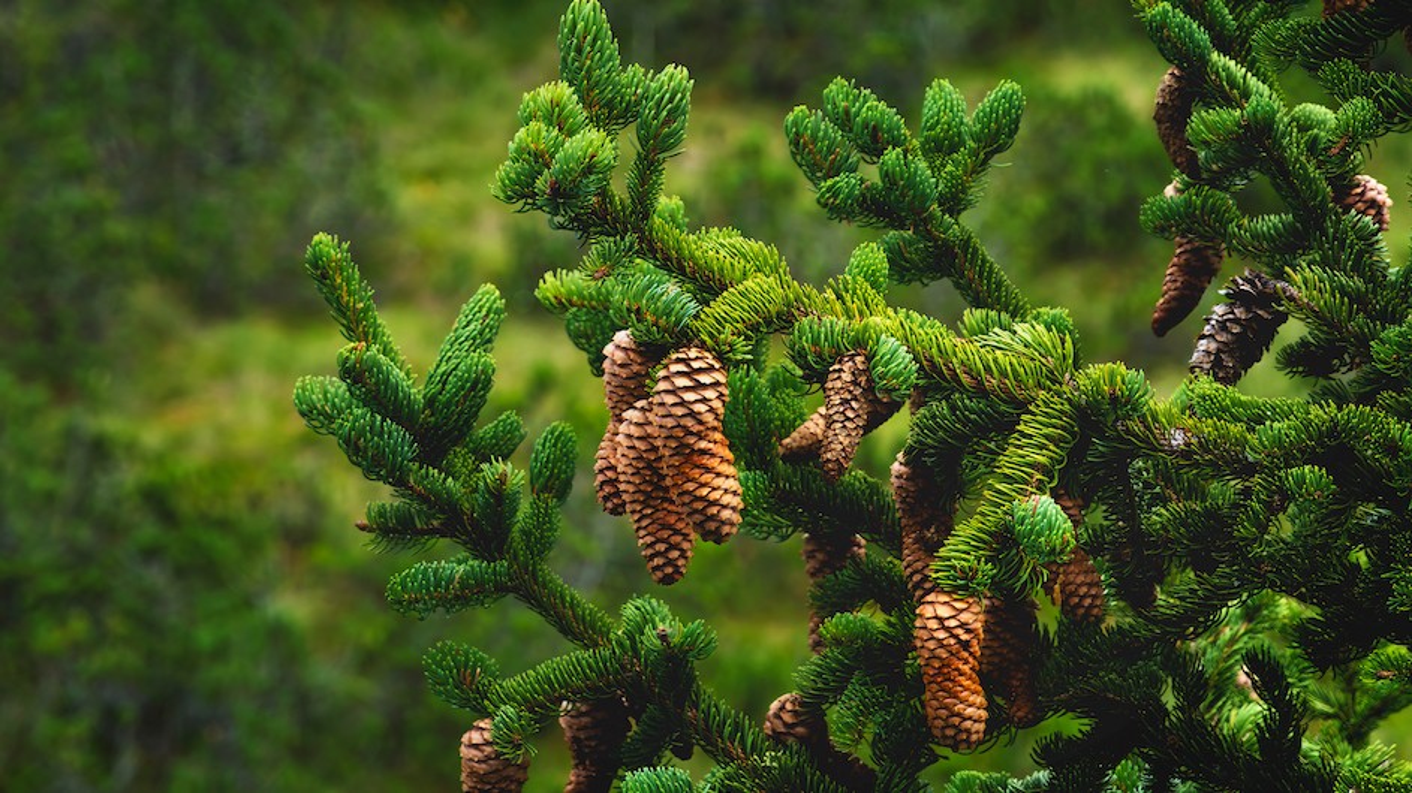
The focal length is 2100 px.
What size is the hanging pine cone at <697, 442> along its longest edge?
6 centimeters
Distance of the hanging pine cone at <697, 442> from the lens?
67 centimeters
